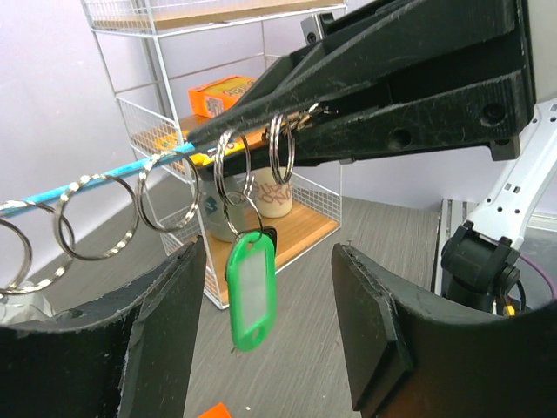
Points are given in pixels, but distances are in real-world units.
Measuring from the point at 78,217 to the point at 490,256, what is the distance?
776 mm

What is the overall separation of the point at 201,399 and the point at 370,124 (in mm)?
434

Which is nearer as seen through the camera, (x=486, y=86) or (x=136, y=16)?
(x=486, y=86)

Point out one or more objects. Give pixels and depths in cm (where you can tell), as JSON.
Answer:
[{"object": "band", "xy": [114, 175]}, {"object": "green tag", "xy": [251, 283], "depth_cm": 12.3}]

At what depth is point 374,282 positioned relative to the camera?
4.02 inches

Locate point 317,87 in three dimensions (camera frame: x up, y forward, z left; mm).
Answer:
(46, 129, -14)

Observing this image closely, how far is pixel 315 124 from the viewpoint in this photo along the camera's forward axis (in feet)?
0.45

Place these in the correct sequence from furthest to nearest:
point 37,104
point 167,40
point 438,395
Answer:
point 167,40, point 37,104, point 438,395

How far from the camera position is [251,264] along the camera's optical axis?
0.12 m

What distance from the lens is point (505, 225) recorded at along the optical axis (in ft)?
1.38

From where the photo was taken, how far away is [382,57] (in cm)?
12.4

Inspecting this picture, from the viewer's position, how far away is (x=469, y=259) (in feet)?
1.44

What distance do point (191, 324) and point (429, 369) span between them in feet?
0.29

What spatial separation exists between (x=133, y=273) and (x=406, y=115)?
2.053 feet

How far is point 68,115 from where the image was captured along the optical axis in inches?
27.23

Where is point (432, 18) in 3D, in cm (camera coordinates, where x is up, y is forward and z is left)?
(6.6, 11.5, -5.2)

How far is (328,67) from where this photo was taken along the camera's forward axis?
127mm

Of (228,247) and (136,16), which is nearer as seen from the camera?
(136,16)
